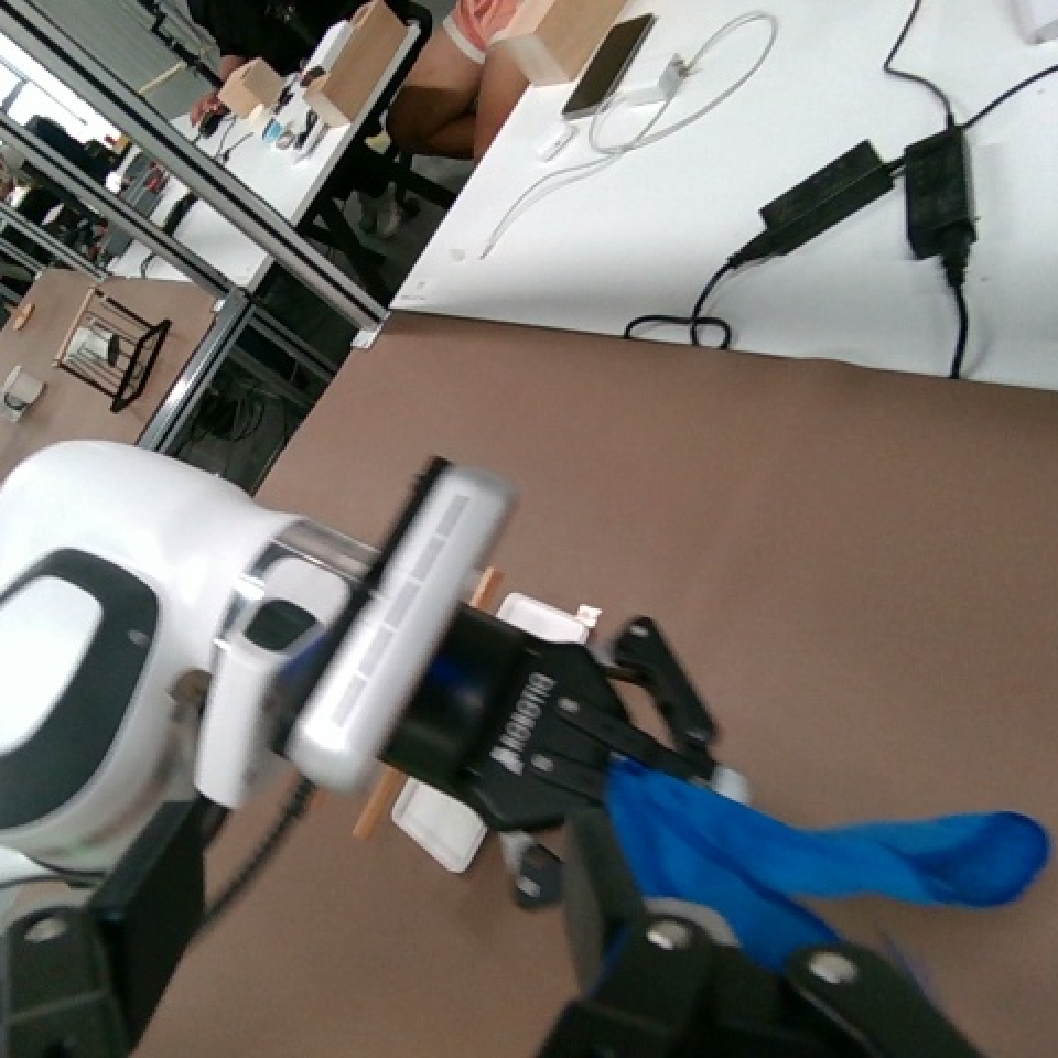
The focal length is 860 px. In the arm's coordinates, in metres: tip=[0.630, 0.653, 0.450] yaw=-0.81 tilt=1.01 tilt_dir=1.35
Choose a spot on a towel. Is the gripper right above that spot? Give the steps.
Towel: at (836, 854)
Spot straight below the gripper: (1014, 1055)
Gap right in the image ~ 0.009 m, ignoring height (the point only appears left of the landing spot because of the viewpoint)
Gap up in the image ~ 0.049 m
Image right, in the arm's axes = (cos(yaw), sin(yaw)) = (cos(-0.81), sin(-0.81)) = (0.689, -0.724)
Image up, in the arm's axes = (-sin(yaw), cos(yaw)) = (0.724, 0.689)
Move = gap right * image right + gap up * image up = 0.009 * (0.689, -0.724) + 0.049 * (0.724, 0.689) = (0.042, 0.027) m
Target = tip + move = (0.630, 0.653) + (0.042, 0.027) = (0.672, 0.680) m
Distance to move = sqrt(0.042**2 + 0.027**2) = 0.050 m
Lined up (within 0.02 m)? 0.050 >= 0.02, so no
